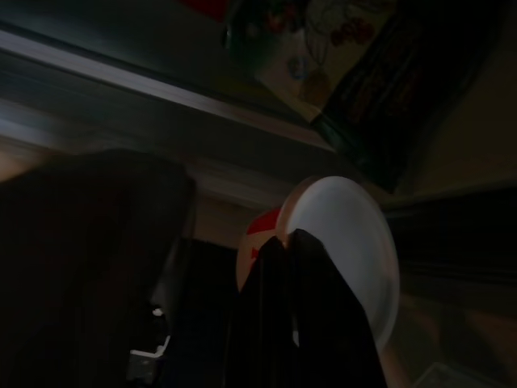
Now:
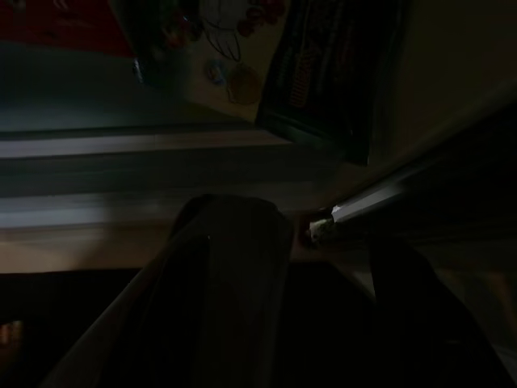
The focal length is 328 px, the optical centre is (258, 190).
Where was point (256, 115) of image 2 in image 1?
moved
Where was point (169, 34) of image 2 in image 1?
moved
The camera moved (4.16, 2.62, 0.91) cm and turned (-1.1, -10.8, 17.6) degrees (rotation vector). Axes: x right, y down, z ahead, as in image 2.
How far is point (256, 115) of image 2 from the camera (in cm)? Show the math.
Same point in image 1: it moved, so can't triangulate
Depth by eye ≈ 19.1 cm
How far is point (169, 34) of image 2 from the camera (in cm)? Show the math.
Same point in image 1: it moved, so can't triangulate
Depth by eye ≈ 16.7 cm
